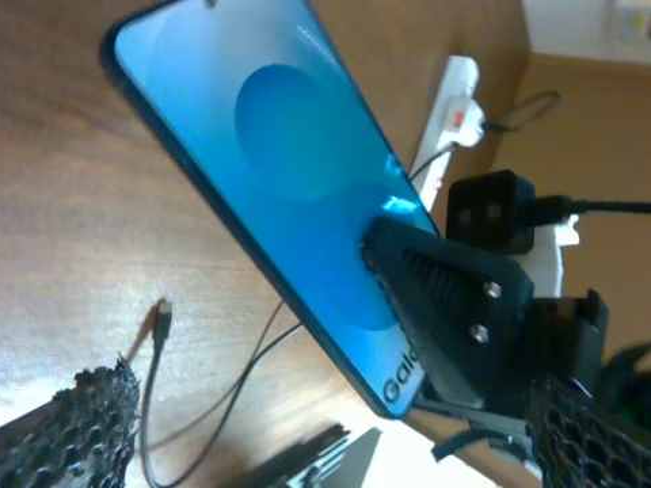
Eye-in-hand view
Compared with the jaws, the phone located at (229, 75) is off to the left.
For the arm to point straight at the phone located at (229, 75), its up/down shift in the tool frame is 6.0 centimeters up.
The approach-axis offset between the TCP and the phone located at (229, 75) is 6.5 centimeters.
